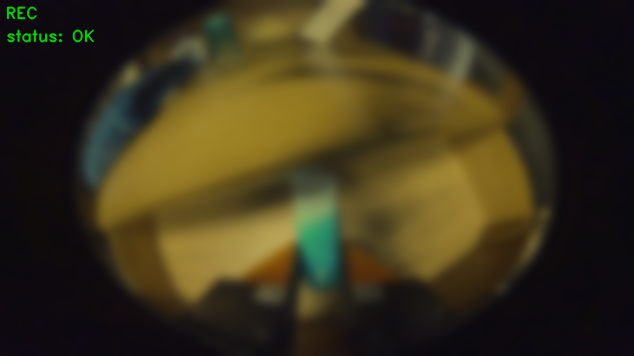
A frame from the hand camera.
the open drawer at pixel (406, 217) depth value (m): 0.15
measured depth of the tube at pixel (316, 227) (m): 0.13
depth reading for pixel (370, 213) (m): 0.15
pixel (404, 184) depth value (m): 0.16
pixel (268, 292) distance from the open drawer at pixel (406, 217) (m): 0.15
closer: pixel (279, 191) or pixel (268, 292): pixel (268, 292)
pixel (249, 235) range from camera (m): 0.15
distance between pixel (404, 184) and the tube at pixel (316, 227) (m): 0.11
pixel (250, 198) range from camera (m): 0.16
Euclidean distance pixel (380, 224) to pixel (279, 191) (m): 0.11
